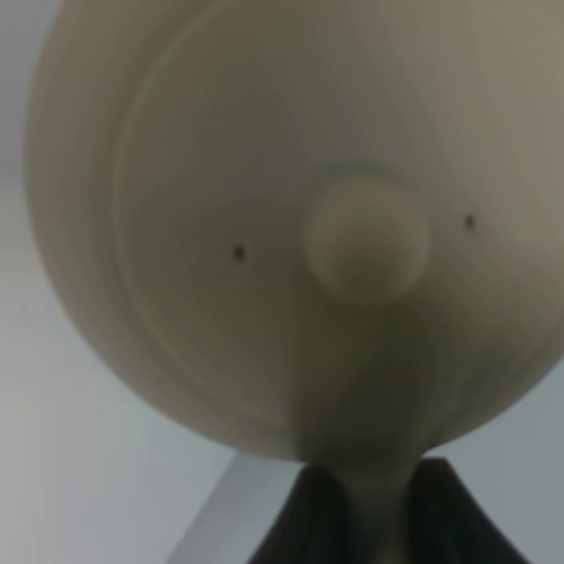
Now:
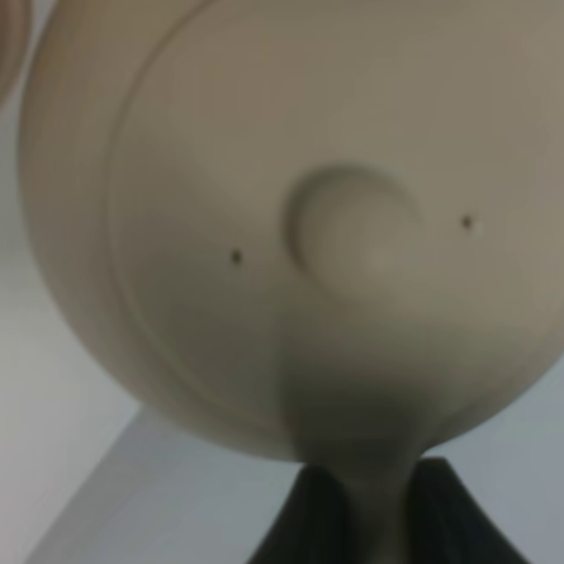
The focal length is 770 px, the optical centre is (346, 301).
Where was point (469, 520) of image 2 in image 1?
on the gripper
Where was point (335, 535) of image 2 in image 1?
on the gripper
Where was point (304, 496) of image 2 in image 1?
on the gripper
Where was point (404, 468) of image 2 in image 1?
on the gripper
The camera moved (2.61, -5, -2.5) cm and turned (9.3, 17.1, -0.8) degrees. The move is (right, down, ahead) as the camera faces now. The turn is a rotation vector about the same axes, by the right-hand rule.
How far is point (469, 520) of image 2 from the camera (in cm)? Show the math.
In image 1: it moves with the camera, so can't triangulate
Depth by eye ≈ 9.6 cm
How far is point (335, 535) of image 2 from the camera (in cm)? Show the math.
In image 1: it moves with the camera, so can't triangulate
Depth by eye ≈ 9.7 cm
